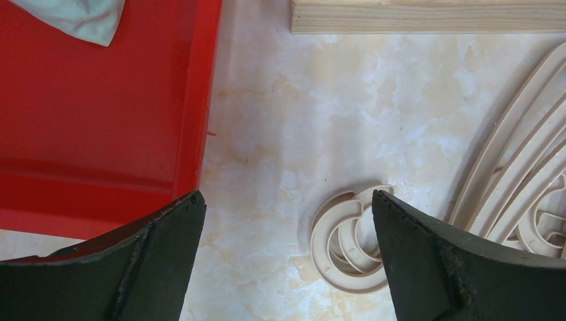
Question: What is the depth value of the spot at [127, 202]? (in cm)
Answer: It's about 22.0 centimeters away.

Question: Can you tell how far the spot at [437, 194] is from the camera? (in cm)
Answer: It's 25.4 centimeters away.

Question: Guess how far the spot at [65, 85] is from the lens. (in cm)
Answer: It's 24.3 centimeters away.

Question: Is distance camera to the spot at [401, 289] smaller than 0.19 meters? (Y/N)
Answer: Y

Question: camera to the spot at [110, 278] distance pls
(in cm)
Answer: About 7.0 centimeters from the camera.

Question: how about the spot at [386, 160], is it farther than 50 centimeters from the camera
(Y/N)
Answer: N

